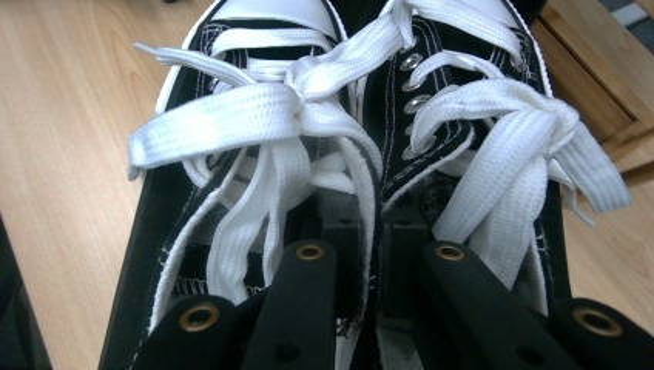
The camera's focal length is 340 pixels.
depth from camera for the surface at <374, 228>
8.9 centimeters

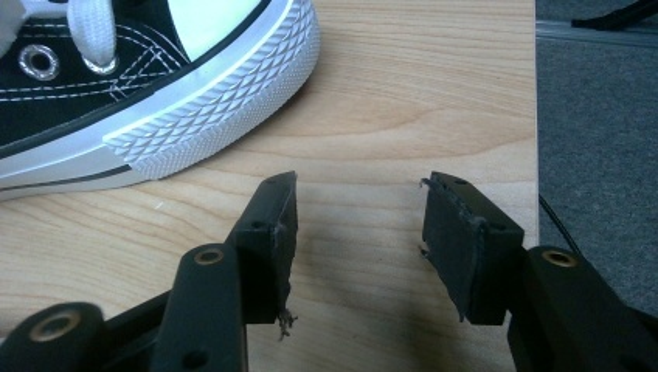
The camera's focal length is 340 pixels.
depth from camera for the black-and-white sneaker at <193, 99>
11.0 centimeters

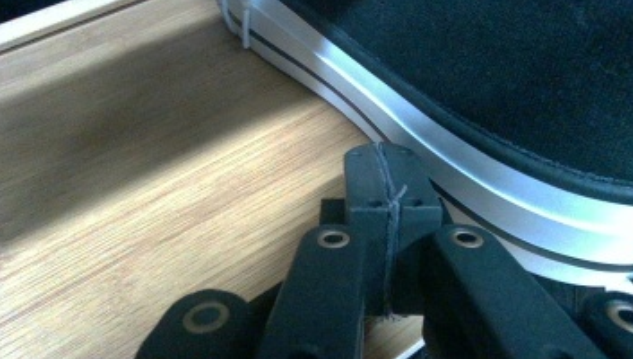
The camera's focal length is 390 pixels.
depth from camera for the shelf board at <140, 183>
13.2 centimeters

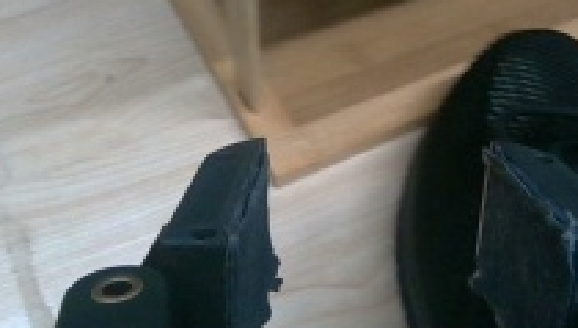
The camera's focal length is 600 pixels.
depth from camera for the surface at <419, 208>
23.6 centimeters

